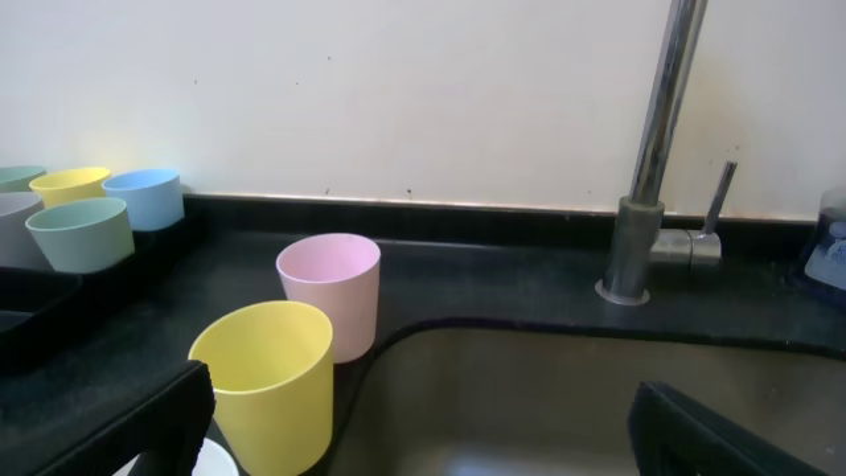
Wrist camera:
The left-right offset of the pink cup with respect to the end effector is 8.1cm left.
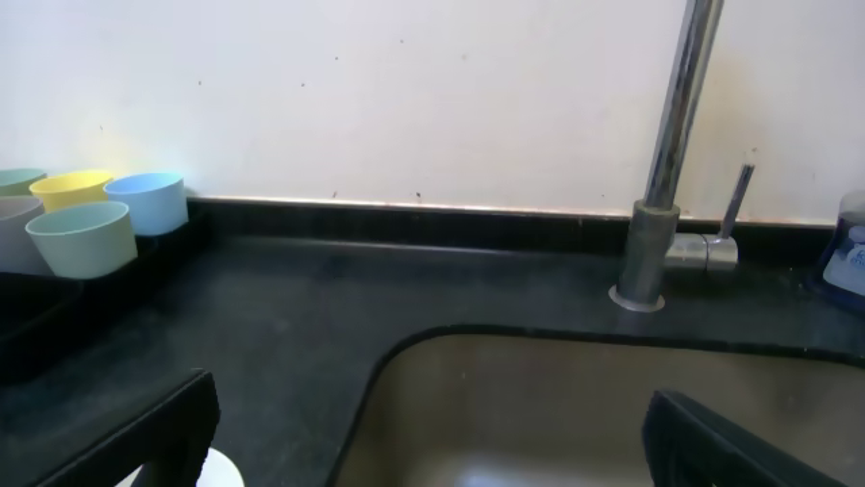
The left-right offset of the shallow black plastic tray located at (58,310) with respect to the end effector is 29.7cm left.
